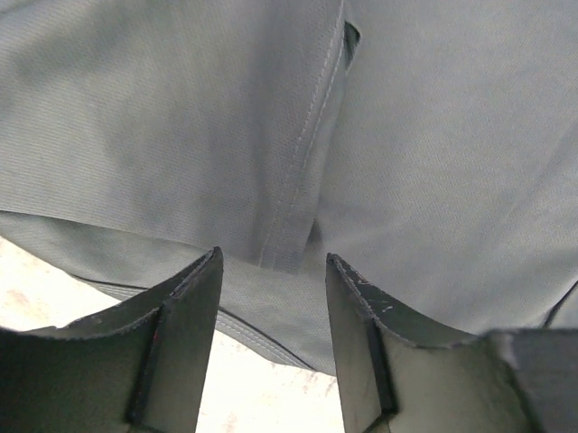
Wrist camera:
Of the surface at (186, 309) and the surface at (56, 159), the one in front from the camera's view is the surface at (186, 309).
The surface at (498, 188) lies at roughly 0.18 meters from the camera.
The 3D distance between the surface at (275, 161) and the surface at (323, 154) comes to 0.02 meters.
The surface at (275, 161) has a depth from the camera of 0.16 meters.
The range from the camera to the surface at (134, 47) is 0.14 meters.
